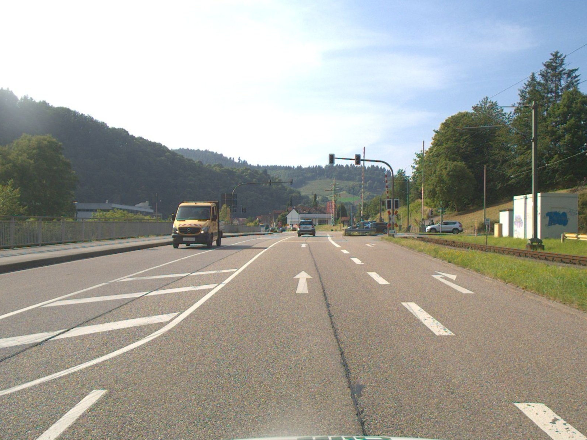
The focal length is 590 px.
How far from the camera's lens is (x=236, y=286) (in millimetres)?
12798

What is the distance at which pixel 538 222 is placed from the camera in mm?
38166

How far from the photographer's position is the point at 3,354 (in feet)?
20.9

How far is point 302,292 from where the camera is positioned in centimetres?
1178

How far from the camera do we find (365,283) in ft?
44.1

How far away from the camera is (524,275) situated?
488 inches

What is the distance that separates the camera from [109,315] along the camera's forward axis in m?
8.95

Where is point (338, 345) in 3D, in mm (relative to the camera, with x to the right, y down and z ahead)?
(522, 1403, 6923)

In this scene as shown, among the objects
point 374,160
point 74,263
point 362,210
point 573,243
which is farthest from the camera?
point 362,210

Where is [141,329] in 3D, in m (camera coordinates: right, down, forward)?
(-2.00, 1.37, 7.85)

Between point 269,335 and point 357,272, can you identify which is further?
point 357,272

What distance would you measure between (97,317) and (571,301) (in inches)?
296

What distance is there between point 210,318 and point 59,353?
2.70 metres

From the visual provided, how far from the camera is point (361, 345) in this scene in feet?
22.9

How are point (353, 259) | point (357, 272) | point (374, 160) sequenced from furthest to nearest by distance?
point (374, 160), point (353, 259), point (357, 272)

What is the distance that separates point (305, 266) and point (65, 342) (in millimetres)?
11557

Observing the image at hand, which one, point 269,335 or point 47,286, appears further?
point 47,286

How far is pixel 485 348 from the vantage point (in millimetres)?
6811

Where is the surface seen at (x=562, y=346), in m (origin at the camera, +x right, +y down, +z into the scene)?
(3.14, 1.41, 6.83)

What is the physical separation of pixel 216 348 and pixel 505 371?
10.3 feet

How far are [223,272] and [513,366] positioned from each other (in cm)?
1096

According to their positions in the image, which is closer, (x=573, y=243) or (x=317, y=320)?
(x=317, y=320)

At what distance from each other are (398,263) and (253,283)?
7105 mm
